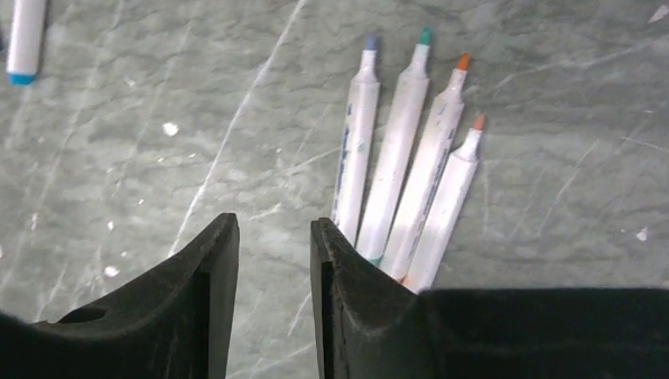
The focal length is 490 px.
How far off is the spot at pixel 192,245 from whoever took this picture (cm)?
~11.5 centimeters.
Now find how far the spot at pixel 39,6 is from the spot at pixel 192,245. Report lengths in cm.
~18.2 centimeters.
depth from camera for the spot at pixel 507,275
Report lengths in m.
~0.241 meters.
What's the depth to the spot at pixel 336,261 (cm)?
~10.2 centimeters.
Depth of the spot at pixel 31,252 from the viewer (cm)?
~27.0 centimeters.
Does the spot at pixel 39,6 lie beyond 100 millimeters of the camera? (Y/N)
Y.
